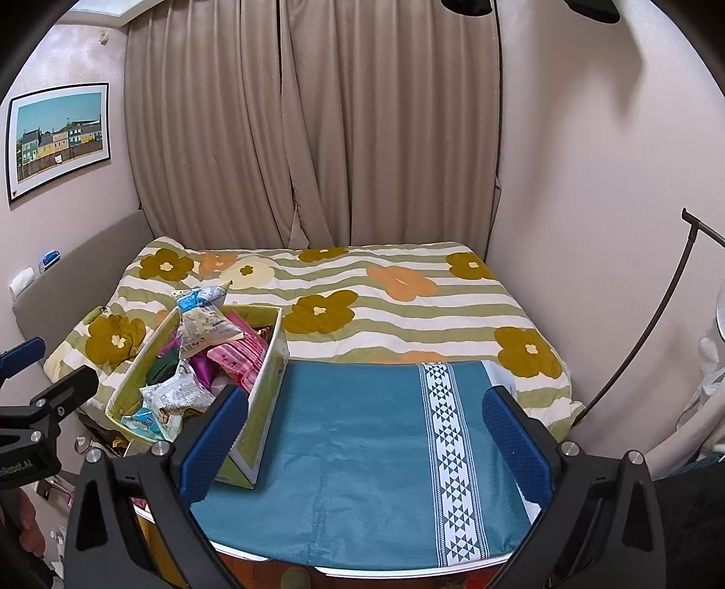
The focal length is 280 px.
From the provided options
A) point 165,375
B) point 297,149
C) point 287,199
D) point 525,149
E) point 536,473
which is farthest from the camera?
point 287,199

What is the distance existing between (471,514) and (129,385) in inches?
23.02

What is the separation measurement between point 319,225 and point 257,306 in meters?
1.14

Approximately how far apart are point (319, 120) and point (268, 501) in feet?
5.13

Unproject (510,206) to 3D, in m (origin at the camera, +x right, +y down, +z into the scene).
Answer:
(0.792, -0.550, 1.271)

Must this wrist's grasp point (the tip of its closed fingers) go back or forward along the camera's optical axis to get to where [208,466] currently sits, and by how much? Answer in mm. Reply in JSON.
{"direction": "back", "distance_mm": 55}

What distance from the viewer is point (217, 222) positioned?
4.939ft

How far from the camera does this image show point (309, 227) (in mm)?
1556

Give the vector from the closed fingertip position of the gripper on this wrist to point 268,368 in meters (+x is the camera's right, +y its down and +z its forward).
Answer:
(-0.148, 0.055, 0.278)

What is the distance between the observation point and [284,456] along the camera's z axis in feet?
1.28

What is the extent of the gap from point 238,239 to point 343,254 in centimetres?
75.2

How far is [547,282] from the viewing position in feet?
3.33

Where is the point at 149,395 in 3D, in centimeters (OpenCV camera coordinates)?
(-32.3, 13.0, 31.3)

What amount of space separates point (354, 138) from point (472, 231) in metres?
0.88

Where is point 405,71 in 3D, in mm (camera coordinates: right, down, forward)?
(224, -1256, 1057)

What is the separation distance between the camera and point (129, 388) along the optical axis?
338mm

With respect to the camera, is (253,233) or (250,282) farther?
(253,233)

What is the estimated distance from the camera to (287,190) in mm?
1422

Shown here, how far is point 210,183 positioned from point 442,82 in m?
1.45

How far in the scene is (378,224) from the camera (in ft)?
5.28

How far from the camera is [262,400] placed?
0.38 m

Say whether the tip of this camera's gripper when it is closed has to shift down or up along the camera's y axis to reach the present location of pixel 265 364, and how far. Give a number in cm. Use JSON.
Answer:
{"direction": "down", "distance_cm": 4.6}

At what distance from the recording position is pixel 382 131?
1272mm

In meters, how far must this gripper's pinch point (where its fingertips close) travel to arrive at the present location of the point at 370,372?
0.43

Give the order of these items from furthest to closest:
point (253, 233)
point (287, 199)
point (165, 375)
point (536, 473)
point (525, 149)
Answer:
1. point (253, 233)
2. point (287, 199)
3. point (525, 149)
4. point (165, 375)
5. point (536, 473)

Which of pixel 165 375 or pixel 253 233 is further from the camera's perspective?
pixel 253 233

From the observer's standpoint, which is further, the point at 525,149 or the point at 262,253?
the point at 262,253
